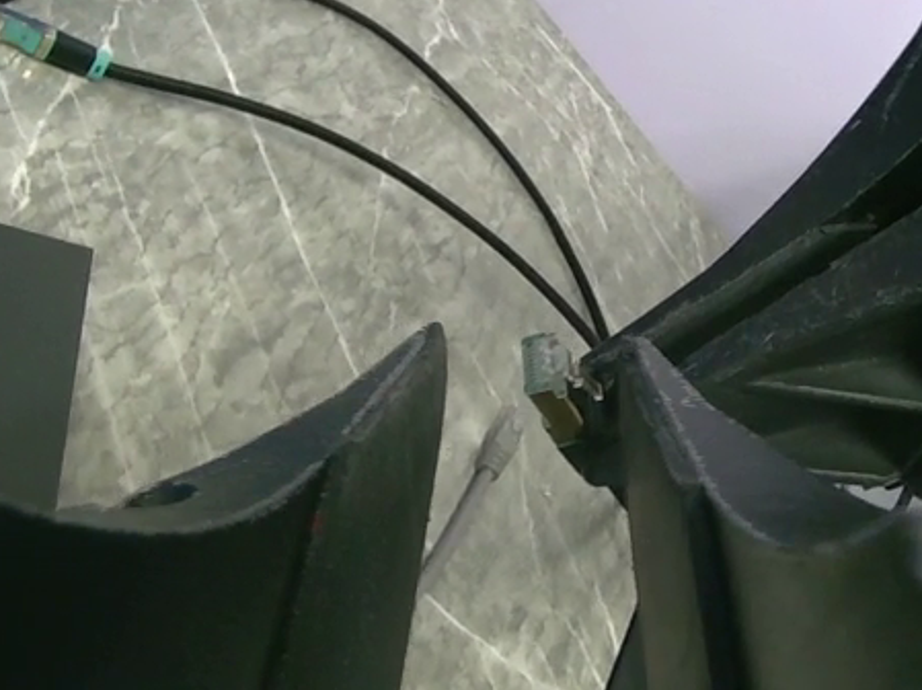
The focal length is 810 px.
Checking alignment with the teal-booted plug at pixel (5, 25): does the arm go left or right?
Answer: left
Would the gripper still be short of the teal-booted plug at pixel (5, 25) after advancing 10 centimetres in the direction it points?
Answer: yep
